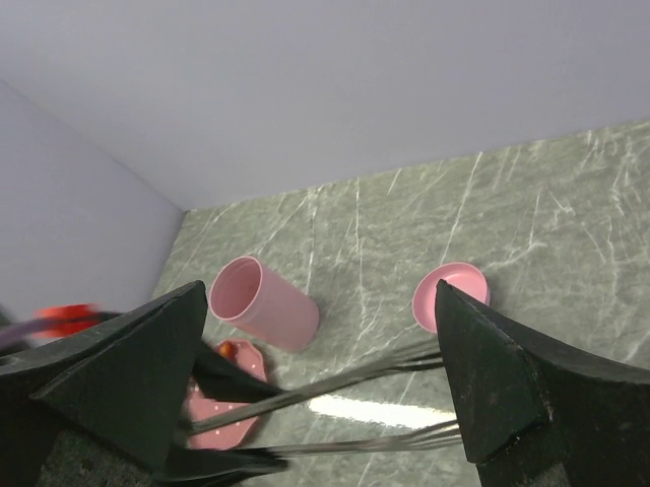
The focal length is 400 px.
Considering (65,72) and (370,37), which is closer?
(370,37)

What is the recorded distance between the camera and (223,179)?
3.096 feet

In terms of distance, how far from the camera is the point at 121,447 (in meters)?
0.09

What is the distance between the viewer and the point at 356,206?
0.78 meters

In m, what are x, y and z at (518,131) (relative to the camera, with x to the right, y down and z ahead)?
(0.304, -0.180, 0.647)

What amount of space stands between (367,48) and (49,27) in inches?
21.41

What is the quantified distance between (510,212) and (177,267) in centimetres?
76.8

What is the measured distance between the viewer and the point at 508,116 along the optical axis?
628 millimetres

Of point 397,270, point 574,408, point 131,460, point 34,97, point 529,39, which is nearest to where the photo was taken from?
point 574,408

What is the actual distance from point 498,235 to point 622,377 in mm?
573

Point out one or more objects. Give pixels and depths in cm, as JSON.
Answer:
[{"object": "pink cup", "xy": [261, 302], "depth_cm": 57.9}, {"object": "pink lid", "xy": [464, 281], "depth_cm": 57.8}]

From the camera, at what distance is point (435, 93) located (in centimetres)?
62.2

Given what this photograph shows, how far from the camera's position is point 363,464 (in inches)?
20.90

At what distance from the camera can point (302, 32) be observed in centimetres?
57.9

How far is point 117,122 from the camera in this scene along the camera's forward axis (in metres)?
0.84

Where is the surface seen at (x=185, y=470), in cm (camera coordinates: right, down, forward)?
(-8.9, 13.8, 23.9)

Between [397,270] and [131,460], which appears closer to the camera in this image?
[131,460]

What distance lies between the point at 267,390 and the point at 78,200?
2.657ft
